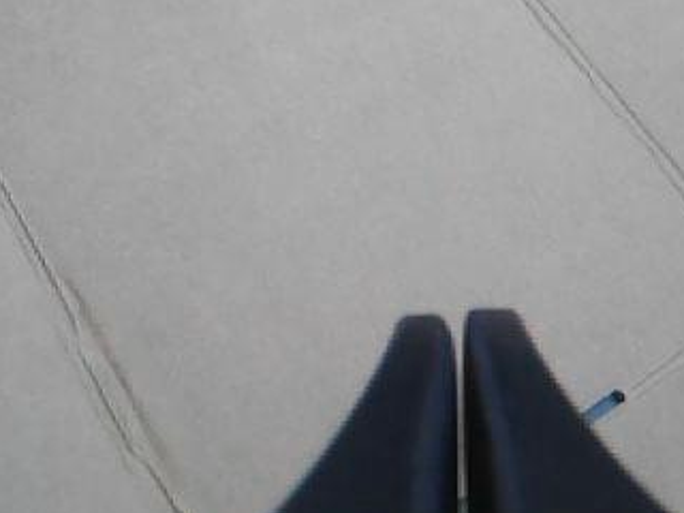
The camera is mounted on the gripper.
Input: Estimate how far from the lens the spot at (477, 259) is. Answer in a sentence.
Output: The depth is 0.317 meters.
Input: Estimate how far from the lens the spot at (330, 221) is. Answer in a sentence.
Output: The depth is 0.319 meters.
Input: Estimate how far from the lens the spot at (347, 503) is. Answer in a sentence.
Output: The depth is 0.083 meters.
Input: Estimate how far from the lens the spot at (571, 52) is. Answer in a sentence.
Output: The depth is 0.350 meters.
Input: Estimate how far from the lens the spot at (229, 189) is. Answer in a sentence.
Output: The depth is 0.322 meters.
